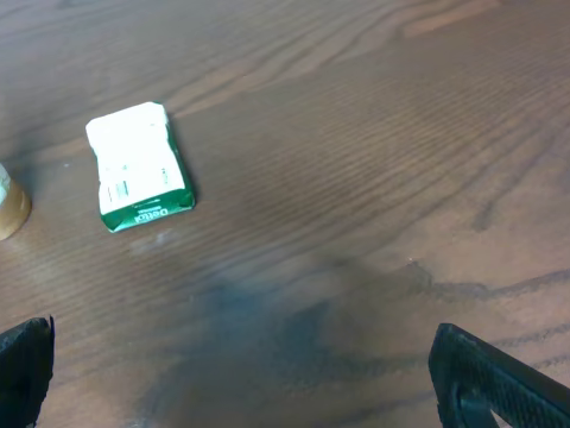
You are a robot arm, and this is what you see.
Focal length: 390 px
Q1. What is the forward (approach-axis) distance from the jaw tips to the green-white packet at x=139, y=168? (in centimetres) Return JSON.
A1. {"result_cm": 16.1}

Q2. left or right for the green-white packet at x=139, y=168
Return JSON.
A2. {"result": "left"}

